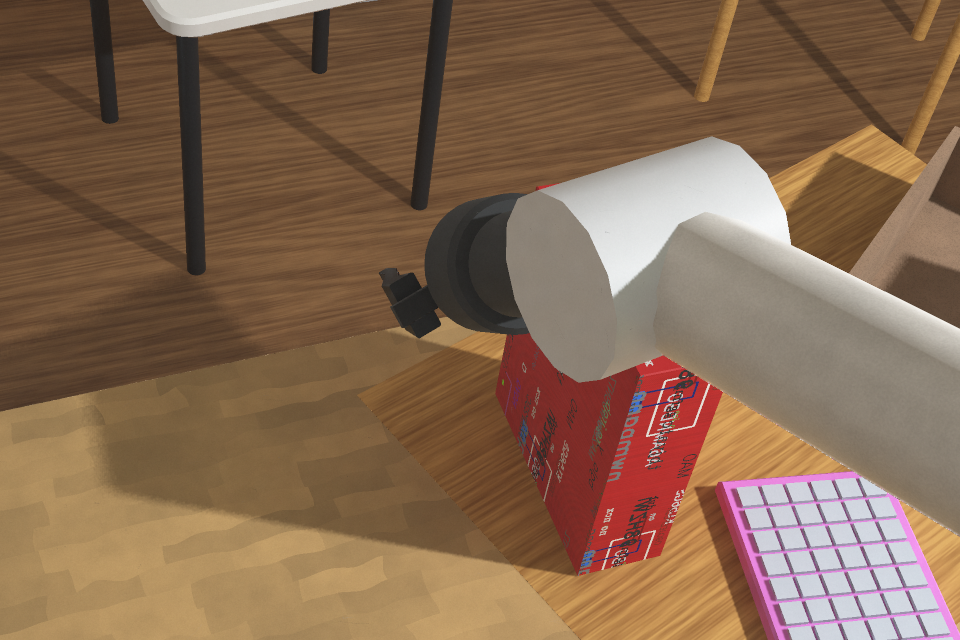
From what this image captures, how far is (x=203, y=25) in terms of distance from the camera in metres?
1.77

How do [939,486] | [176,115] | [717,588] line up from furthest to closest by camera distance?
1. [176,115]
2. [717,588]
3. [939,486]

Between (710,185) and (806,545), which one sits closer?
(710,185)

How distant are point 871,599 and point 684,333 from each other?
0.58 m

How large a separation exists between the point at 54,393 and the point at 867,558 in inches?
50.09

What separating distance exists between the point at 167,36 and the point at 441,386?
5.324 feet

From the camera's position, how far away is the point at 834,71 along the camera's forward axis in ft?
8.70

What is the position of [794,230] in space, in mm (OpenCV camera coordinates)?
(274, -78, 1216)

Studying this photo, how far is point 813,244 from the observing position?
1.21 metres

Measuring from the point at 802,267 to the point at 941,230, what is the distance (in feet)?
2.87

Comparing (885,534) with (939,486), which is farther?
(885,534)

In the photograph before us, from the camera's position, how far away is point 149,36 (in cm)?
247.2

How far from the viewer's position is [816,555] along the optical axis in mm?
961

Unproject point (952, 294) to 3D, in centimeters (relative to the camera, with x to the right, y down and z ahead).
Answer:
(40.0, -2.2, 118.0)

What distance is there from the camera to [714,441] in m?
1.04

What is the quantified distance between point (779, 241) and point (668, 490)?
48.2 cm

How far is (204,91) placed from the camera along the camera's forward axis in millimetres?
2387

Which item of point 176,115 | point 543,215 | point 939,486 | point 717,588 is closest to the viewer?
point 939,486

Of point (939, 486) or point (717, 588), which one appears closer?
point (939, 486)

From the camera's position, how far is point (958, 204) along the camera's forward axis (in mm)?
1256

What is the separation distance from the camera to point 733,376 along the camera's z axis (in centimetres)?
42.4

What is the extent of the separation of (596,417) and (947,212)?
21.41 inches

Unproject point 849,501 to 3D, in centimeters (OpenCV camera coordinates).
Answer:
(26.4, 13.0, 99.7)
